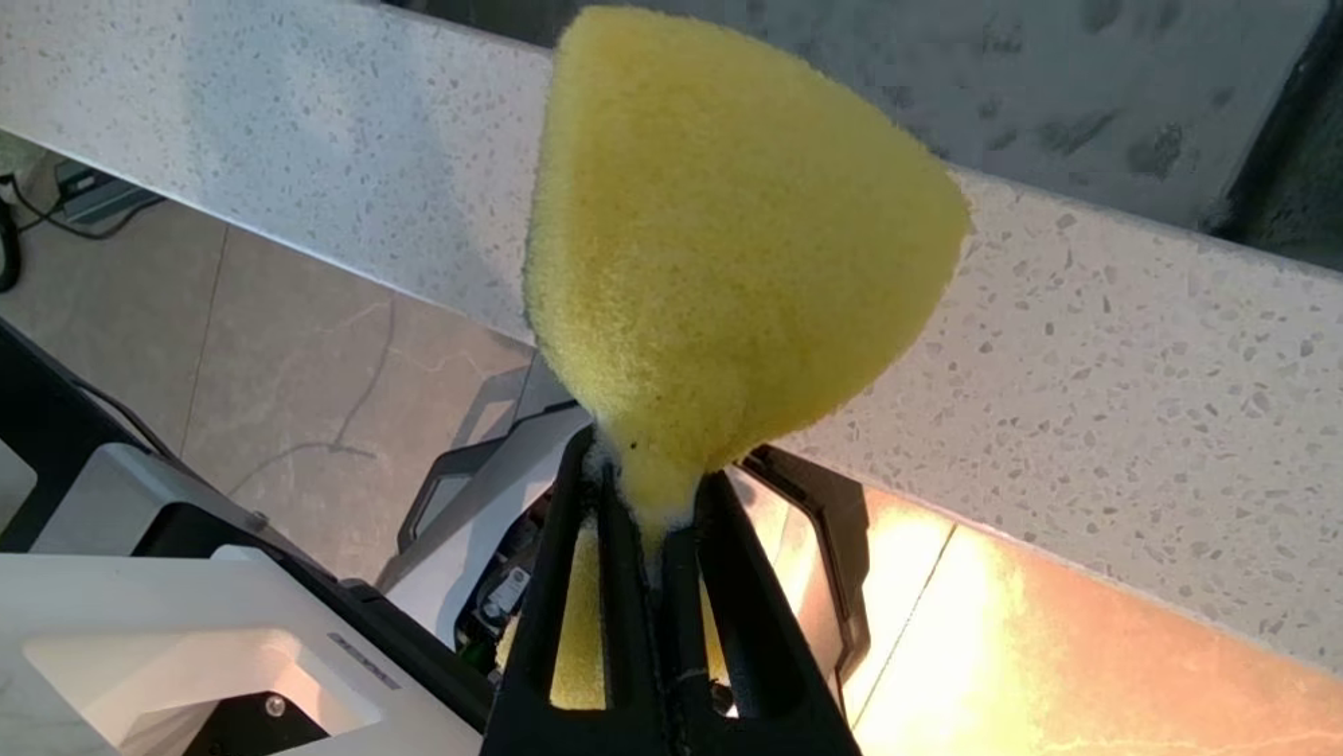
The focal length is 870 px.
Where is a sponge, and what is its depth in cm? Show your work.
Position in the image: (727, 229)
Edge pixels: (542, 355), (851, 92)
Size in the image = sqrt((851 - 542)**2 + (355 - 92)**2) = 406 px
Real size ~ 5.3 cm
Distance = focal length * real size / size in the image = 870 * 5.3 / 406 = 11.4 cm
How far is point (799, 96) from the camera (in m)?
0.108
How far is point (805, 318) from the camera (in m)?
0.107
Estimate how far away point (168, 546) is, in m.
0.436
